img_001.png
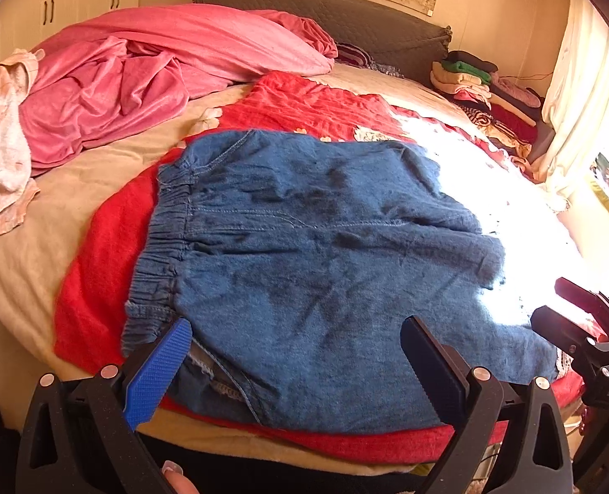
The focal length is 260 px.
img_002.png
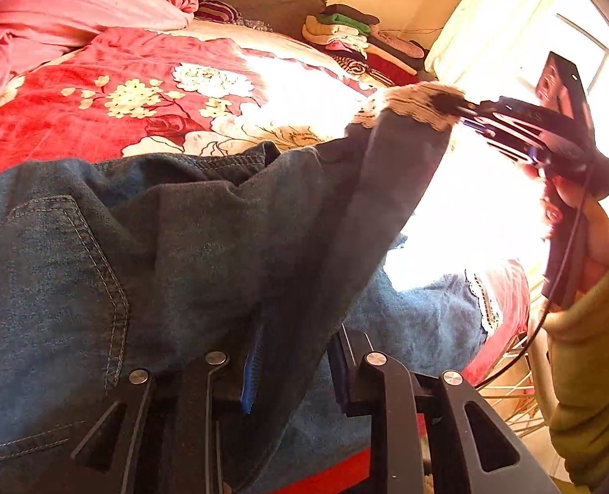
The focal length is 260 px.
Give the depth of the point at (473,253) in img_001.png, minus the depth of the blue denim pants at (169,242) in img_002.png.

138 millimetres

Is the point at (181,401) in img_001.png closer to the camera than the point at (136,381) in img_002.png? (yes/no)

no

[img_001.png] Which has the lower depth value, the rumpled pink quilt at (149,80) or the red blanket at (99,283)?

the red blanket

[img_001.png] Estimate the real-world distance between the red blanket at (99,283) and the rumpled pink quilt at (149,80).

~423 millimetres

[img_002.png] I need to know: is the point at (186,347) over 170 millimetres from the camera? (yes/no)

no

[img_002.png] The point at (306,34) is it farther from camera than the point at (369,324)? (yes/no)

yes

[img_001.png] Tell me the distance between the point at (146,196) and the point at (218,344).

~170 millimetres

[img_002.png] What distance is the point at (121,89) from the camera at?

~184 millimetres

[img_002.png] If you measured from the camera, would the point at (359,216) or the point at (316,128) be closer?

the point at (359,216)

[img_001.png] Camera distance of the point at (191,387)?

~128 millimetres

